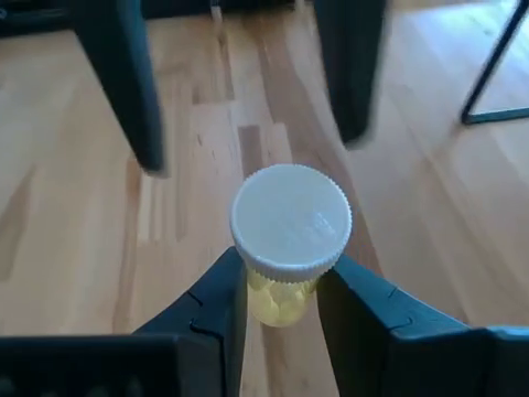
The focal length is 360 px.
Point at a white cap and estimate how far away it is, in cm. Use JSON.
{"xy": [290, 211], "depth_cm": 7.4}
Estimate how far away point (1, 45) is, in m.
0.459
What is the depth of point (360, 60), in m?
0.083
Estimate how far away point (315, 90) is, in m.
0.368
